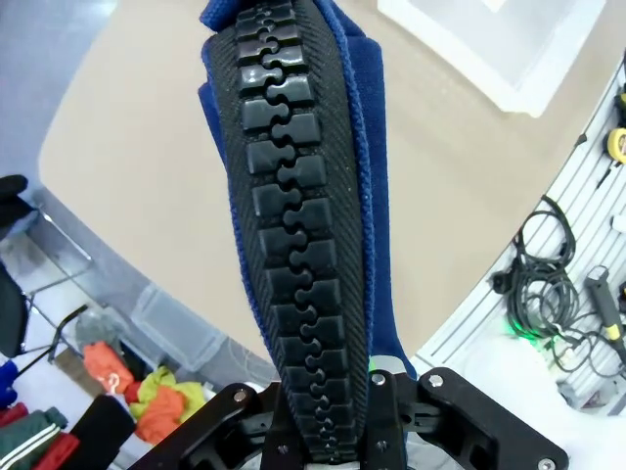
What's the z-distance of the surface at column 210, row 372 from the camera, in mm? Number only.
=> 1466
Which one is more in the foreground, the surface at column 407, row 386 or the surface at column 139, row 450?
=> surface at column 407, row 386
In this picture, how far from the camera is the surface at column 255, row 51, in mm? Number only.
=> 54
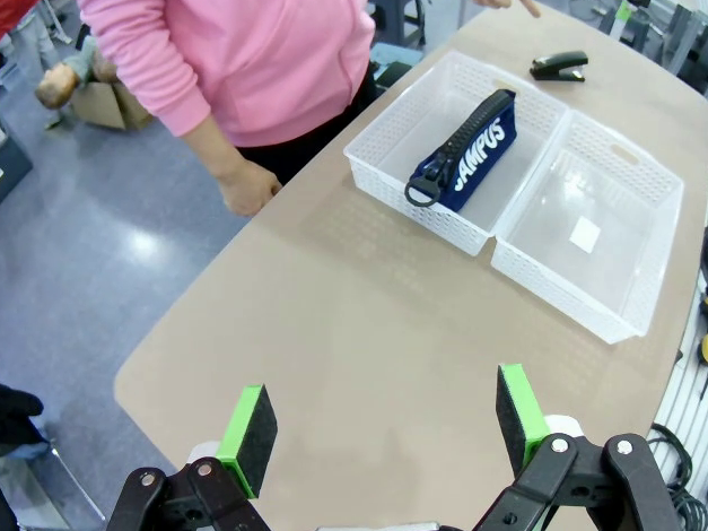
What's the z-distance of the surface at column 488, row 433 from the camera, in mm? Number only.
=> 416
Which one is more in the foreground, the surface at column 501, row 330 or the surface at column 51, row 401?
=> surface at column 501, row 330
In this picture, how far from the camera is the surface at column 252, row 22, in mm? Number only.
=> 488
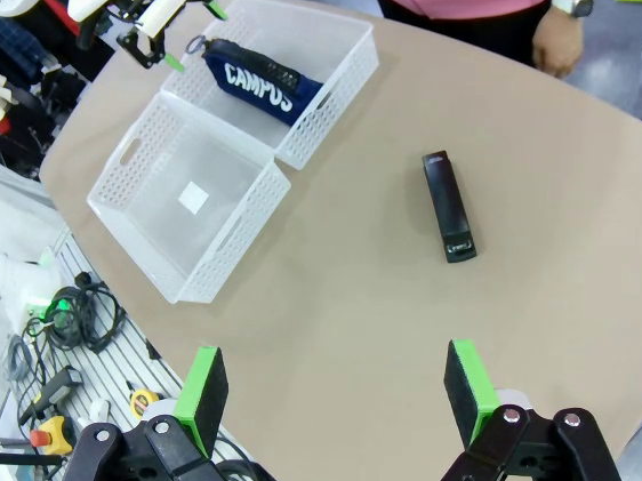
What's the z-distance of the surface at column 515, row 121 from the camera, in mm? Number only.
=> 446
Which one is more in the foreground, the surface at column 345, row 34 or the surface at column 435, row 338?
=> surface at column 435, row 338
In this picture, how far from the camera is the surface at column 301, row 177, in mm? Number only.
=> 539
